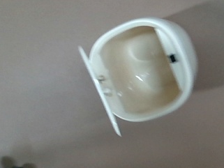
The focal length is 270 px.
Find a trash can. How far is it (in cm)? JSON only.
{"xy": [142, 69], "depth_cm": 47.5}
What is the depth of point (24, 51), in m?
0.56
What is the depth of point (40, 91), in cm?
57.5
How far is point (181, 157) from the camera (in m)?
0.52
